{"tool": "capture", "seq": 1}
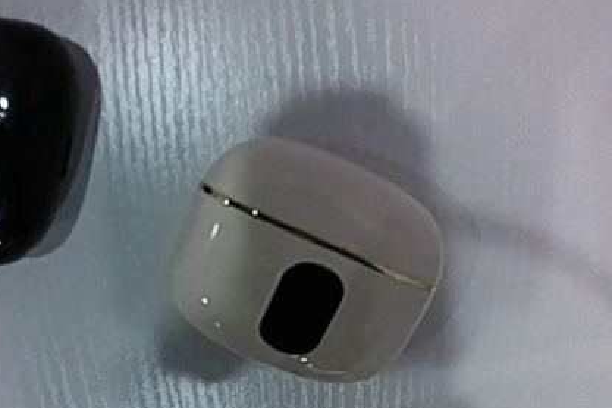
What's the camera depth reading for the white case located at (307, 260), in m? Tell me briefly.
The white case located at (307, 260) appears at a camera distance of 0.091 m.
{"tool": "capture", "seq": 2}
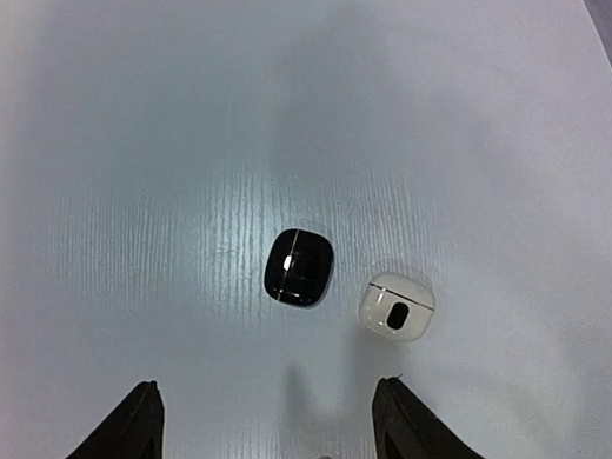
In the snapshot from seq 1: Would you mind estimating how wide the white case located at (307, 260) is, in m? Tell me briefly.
The white case located at (307, 260) is roughly 0.052 m across.
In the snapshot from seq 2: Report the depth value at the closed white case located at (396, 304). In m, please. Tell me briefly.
The distance from the camera to the closed white case located at (396, 304) is 0.259 m.
